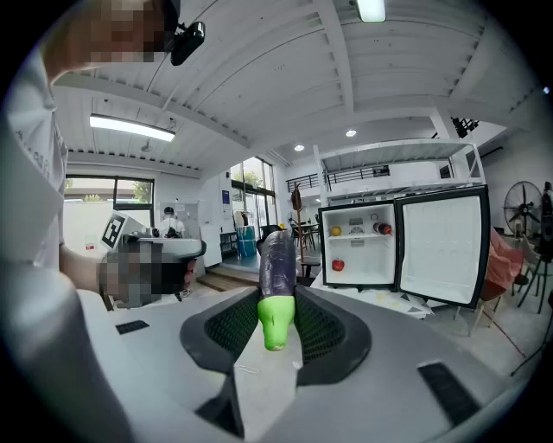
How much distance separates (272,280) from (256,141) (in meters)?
2.775

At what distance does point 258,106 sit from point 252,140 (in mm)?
836

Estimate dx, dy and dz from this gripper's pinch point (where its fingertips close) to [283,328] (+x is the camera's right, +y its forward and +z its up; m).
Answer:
(0.012, -0.026, -0.025)

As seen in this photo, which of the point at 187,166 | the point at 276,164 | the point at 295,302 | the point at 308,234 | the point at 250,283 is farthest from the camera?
the point at 276,164

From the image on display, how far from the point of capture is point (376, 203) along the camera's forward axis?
56.4cm

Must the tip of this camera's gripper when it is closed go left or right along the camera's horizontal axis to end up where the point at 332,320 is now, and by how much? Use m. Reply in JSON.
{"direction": "right", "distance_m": 0.037}

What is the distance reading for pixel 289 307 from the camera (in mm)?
91

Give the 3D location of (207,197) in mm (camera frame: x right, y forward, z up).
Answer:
(-1961, 3410, 672)

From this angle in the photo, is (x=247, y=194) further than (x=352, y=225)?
Yes

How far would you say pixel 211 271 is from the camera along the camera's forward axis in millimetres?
2807

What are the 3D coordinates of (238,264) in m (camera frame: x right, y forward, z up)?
(-0.918, 2.987, -1.030)

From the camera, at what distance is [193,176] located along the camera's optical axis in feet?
10.004

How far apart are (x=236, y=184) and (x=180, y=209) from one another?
8.370 feet

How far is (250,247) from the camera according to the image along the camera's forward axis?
3609 millimetres

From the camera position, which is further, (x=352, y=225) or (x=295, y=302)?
(x=352, y=225)

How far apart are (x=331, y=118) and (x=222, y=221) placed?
3741mm

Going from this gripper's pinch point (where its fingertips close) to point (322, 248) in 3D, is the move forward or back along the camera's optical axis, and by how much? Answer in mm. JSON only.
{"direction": "forward", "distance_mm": 608}

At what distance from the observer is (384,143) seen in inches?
37.74

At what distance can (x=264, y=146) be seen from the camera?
2267mm

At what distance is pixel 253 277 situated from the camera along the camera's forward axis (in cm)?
230.4

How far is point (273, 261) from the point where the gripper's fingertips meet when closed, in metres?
0.019

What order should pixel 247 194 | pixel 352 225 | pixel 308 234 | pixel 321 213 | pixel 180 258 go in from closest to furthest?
pixel 180 258
pixel 321 213
pixel 352 225
pixel 308 234
pixel 247 194

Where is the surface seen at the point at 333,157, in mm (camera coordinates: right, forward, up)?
(625, 1289, 700)

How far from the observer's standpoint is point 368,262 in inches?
29.66

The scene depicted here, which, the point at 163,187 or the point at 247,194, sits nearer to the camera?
the point at 163,187

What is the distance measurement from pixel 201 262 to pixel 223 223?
141.1 centimetres

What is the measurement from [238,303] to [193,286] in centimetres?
316.5
